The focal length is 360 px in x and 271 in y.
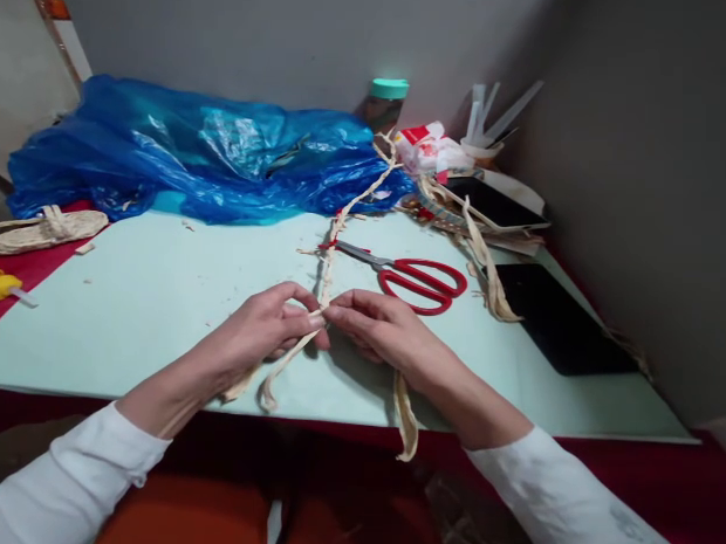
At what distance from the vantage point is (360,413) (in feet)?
1.035

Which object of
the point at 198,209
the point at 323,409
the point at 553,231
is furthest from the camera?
the point at 553,231

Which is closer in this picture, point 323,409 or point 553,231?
point 323,409

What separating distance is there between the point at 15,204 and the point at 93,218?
3.60 inches

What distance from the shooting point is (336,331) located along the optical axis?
1.170ft

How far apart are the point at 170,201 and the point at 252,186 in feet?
0.407

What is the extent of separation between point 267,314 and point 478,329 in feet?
0.718

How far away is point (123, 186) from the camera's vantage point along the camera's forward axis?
45.0cm

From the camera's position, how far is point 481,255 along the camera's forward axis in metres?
0.460

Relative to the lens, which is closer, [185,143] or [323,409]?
[323,409]

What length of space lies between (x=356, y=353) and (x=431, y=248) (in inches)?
8.44

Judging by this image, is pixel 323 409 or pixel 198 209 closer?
pixel 323 409

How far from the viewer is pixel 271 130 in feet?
1.675

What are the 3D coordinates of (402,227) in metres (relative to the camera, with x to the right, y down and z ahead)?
(0.052, -0.084, 0.514)

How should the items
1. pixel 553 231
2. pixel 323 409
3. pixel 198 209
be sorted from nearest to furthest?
pixel 323 409 → pixel 198 209 → pixel 553 231

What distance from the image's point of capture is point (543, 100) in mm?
593

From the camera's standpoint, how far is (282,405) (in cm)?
30.4

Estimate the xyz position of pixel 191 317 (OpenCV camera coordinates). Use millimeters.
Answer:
(-171, 61, 354)

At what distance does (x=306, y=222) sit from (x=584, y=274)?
1.133 ft

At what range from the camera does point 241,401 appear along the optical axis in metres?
0.300

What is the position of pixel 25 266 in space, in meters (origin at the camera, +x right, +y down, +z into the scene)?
(-0.373, -0.004, 0.352)

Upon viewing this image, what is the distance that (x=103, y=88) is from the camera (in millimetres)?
481

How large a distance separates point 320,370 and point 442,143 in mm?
482
